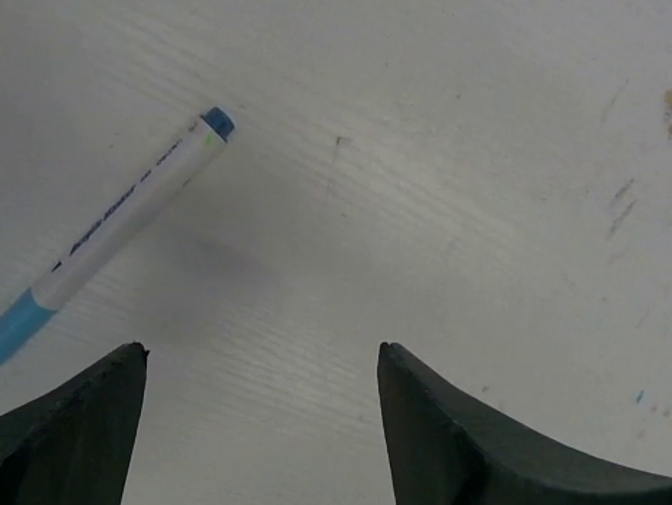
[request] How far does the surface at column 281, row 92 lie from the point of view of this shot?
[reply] 201 mm
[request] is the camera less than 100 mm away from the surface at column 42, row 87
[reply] No
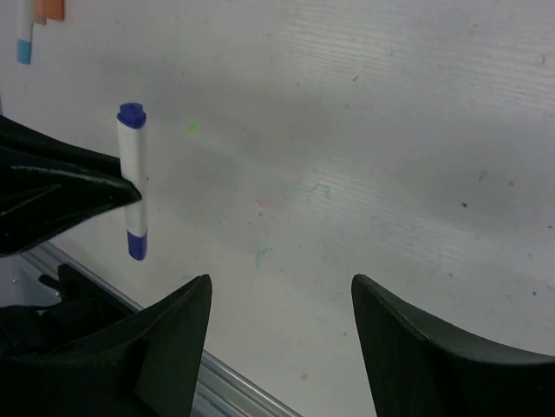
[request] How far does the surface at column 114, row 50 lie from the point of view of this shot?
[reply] 345 mm
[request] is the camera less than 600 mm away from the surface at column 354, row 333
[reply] Yes
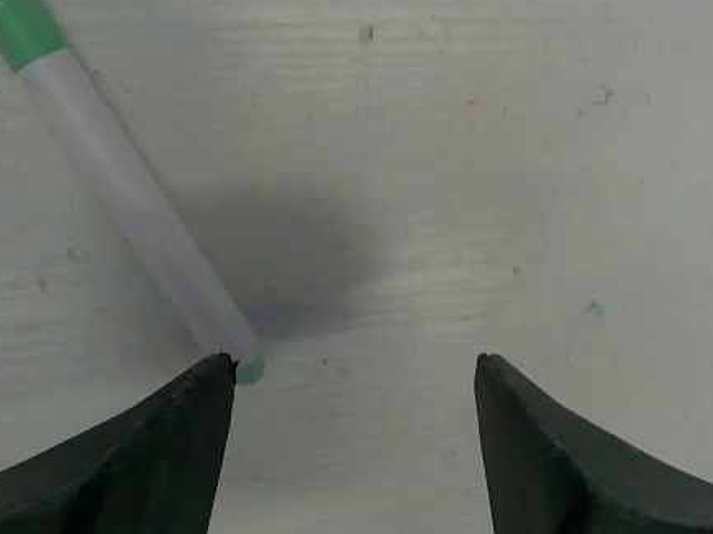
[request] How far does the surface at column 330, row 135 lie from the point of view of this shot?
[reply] 166 mm
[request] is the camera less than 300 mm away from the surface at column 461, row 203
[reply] Yes
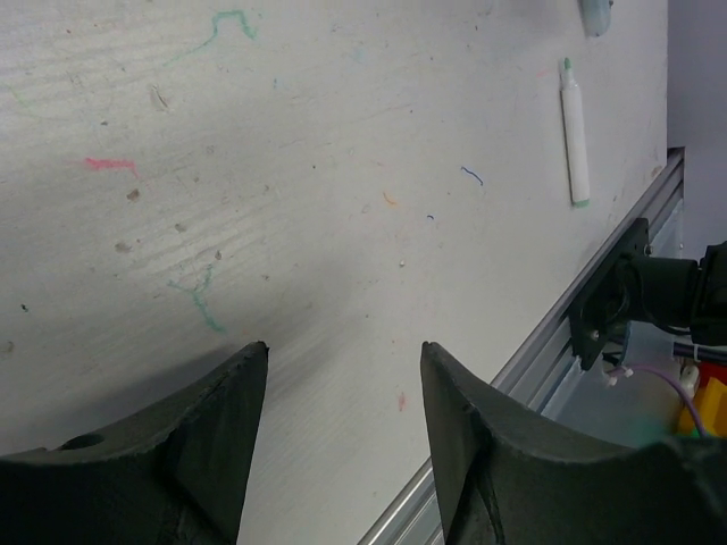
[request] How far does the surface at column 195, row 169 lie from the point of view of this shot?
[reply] 139 mm
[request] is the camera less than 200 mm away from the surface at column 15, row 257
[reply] Yes
